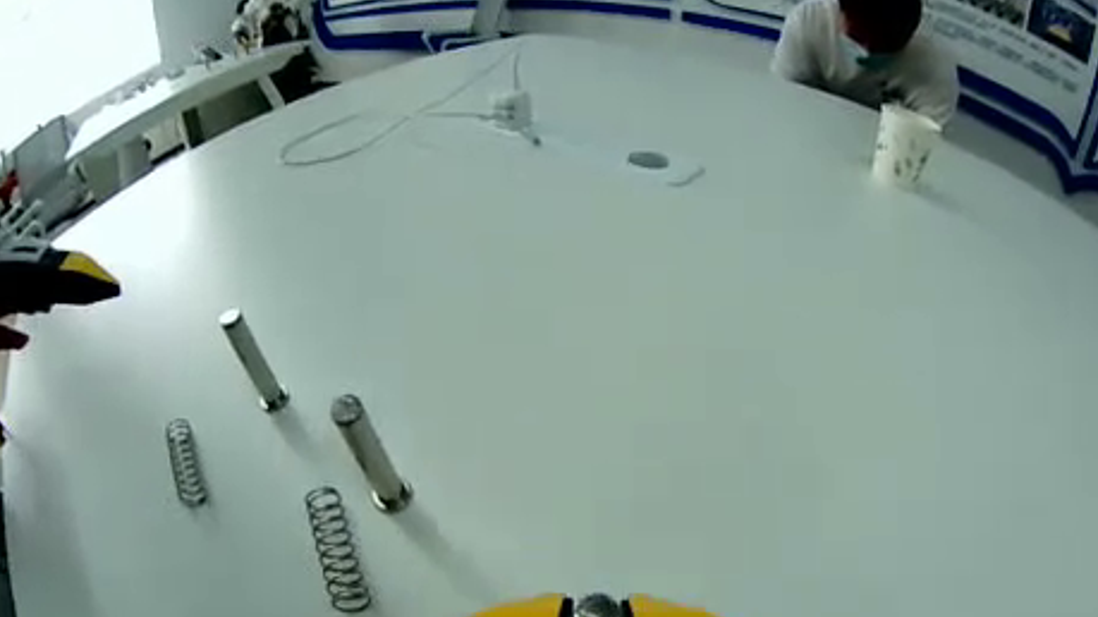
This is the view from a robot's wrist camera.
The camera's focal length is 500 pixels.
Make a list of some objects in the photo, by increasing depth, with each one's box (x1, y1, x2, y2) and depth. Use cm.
metal spring: [304, 485, 371, 615], 16.0 cm
metal spring: [165, 419, 208, 507], 19.5 cm
white paper cup: [873, 103, 943, 189], 42.1 cm
white power strip: [490, 88, 533, 134], 47.1 cm

